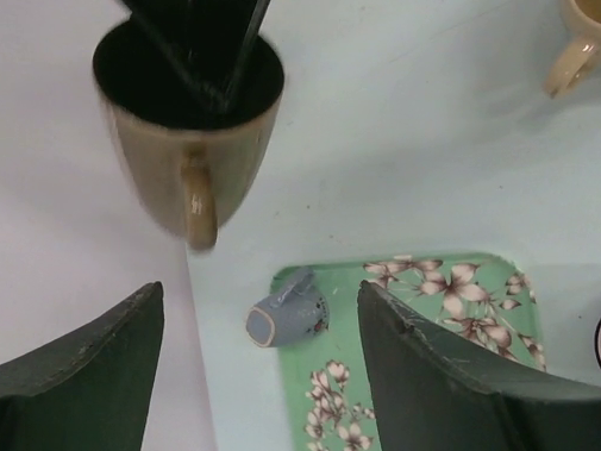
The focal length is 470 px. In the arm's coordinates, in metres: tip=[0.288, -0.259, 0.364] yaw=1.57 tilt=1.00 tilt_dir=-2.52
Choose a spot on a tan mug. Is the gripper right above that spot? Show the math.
Tan mug: pixel (193, 161)
Where the gripper would land: (533, 217)
Gap right in the image ~ -0.028 m
Gap up in the image ~ 0.042 m
Image right, in the arm's axes = (cos(yaw), sin(yaw)) = (cos(1.57), sin(1.57)) = (0.001, 1.000)
Image up, in the arm's axes = (-sin(yaw), cos(yaw)) = (-1.000, 0.001)
Move = gap right * image right + gap up * image up = -0.028 * (0.001, 1.000) + 0.042 * (-1.000, 0.001) = (-0.042, -0.028) m
Target = tip + move = (0.288, -0.259) + (-0.042, -0.028) = (0.246, -0.287) m
Distance to move = sqrt((-0.042)**2 + (-0.028)**2) = 0.050 m
Lined up (within 0.02 m)? 0.050 >= 0.02, so no
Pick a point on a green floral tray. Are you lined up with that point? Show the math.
Green floral tray: pixel (475, 295)
Where the gripper would land: (533, 217)
Gap right in the image ~ -0.045 m
Gap up in the image ~ -0.078 m
Image right, in the arm's axes = (cos(yaw), sin(yaw)) = (cos(1.57), sin(1.57)) = (0.001, 1.000)
Image up, in the arm's axes = (-sin(yaw), cos(yaw)) = (-1.000, 0.001)
Move = gap right * image right + gap up * image up = -0.045 * (0.001, 1.000) + (-0.078) * (-1.000, 0.001) = (0.078, -0.045) m
Target = tip + move = (0.288, -0.259) + (0.078, -0.045) = (0.366, -0.304) m
Distance to move = sqrt(0.078**2 + (-0.045)**2) = 0.090 m
Lined up (within 0.02 m)? 0.090 >= 0.02, so no
